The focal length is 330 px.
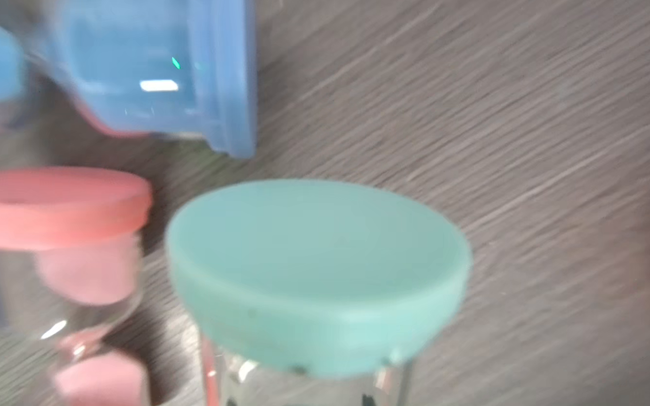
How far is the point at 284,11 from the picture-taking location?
0.105 m

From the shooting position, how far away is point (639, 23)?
0.390ft

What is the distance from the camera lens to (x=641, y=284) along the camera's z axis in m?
0.145

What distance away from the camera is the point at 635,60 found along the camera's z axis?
12.2 centimetres

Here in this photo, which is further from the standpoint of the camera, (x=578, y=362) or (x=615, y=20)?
(x=578, y=362)

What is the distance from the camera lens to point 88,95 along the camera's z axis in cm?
7.9

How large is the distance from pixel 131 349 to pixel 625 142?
0.206 m

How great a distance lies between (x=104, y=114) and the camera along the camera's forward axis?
0.265ft

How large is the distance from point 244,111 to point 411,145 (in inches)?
2.62

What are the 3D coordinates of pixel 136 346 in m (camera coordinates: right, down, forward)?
(-0.078, 0.055, 0.127)

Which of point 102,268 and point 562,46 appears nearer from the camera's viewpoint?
point 102,268

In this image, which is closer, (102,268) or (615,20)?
(102,268)

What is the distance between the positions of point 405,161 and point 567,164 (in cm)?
6.2

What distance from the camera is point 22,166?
106mm

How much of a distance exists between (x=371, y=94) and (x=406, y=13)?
0.97 inches

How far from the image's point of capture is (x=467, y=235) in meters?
0.131

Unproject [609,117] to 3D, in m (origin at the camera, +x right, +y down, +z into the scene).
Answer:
(0.102, -0.028, 0.125)

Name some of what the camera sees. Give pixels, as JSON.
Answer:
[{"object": "teal hourglass", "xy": [316, 260]}]
